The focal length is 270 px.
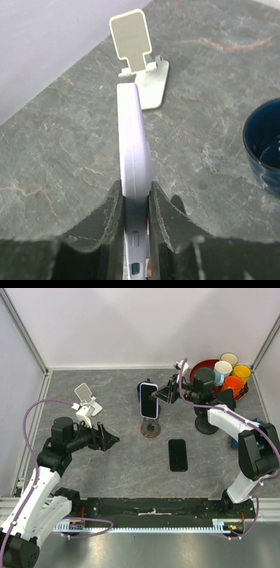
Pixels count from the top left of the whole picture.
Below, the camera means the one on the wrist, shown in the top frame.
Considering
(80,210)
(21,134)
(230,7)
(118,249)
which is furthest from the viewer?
(21,134)

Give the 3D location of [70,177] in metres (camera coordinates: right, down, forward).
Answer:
(-0.125, 0.066, 0.477)

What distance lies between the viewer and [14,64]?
2.248 feet

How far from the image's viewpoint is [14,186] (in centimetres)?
53.1

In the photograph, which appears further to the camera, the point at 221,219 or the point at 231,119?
the point at 231,119

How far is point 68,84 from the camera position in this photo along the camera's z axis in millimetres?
638

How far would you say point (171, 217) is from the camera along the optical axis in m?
0.093

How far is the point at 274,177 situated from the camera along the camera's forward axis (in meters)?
0.259

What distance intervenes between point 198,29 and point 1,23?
44.2 cm

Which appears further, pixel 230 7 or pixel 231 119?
pixel 230 7

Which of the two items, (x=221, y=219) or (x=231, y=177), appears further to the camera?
(x=231, y=177)

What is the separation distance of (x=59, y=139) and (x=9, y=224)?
7.23 inches

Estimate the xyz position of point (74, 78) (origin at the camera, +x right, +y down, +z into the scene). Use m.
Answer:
(-0.154, -0.144, 0.640)

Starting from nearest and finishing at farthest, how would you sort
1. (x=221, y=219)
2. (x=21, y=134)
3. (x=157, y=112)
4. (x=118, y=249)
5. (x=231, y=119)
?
(x=118, y=249)
(x=221, y=219)
(x=231, y=119)
(x=157, y=112)
(x=21, y=134)

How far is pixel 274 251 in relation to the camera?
1.27 inches

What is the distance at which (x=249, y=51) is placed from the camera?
450mm

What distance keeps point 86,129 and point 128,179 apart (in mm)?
424

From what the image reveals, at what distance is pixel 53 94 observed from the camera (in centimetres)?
64.5

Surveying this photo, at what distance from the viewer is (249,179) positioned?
33.7 centimetres

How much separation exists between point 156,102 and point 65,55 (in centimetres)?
38.3

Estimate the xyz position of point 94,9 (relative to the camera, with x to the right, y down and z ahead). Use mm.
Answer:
(-116, -332, 698)

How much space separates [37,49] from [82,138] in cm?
32.3

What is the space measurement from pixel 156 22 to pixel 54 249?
2.116ft
